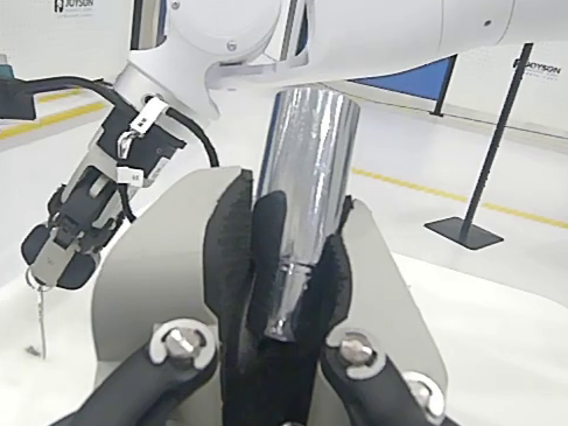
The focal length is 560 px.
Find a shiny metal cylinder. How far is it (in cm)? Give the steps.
Location: (310, 135)
Endpoints: (274, 339), (321, 87)
Size in pixels = √((321 − 274)² + (339 − 87)²) = 256 px
Actual size ≈ 5.6 cm
Depth = focal length × actual size ÷ size in pixels = 560 × 5.6 ÷ 256 = 12.2 cm
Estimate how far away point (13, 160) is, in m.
2.56
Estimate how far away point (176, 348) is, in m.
0.09
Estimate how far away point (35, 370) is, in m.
0.45
